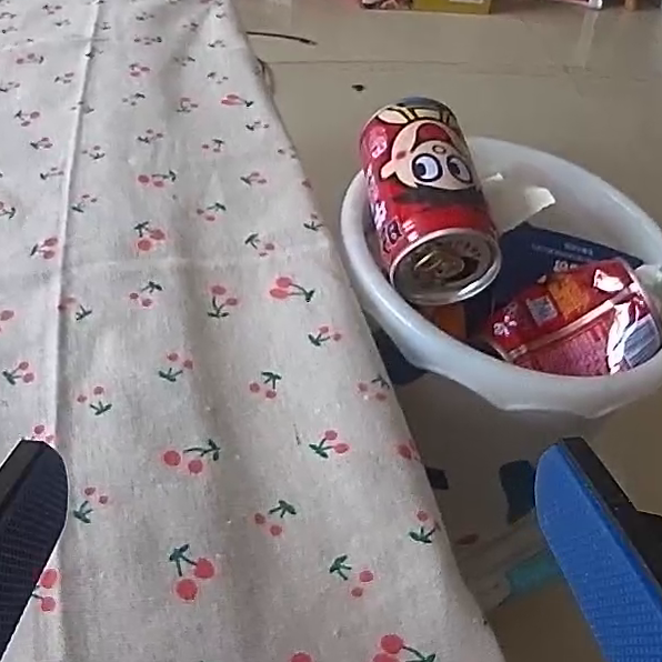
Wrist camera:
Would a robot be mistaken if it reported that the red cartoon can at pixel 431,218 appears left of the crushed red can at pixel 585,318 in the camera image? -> no
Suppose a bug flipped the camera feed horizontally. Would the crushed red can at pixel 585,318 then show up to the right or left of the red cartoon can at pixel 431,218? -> left
